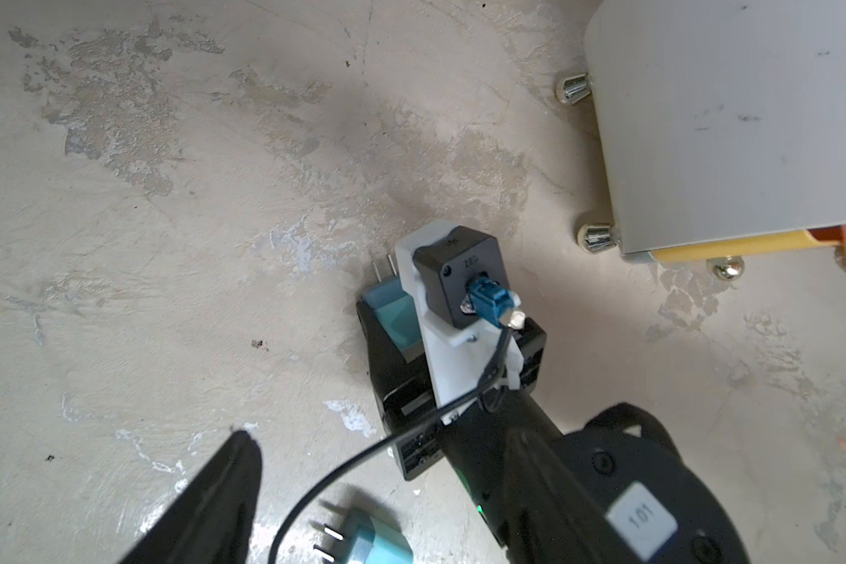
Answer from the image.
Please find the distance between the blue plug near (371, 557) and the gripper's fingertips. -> Looks like 21.7 centimeters.
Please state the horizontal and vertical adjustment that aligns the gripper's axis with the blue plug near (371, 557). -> It's 0.9 centimeters to the left and 20.3 centimeters down in the gripper's frame.
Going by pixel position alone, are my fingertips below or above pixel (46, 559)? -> In the picture, the fingertips are above pixel (46, 559).
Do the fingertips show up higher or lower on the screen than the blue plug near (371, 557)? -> In the camera image, the fingertips appear higher than the blue plug near (371, 557).
